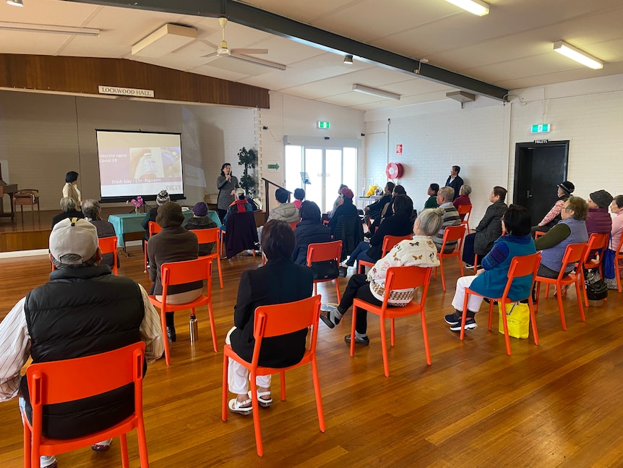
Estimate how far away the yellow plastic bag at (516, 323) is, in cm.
365.2
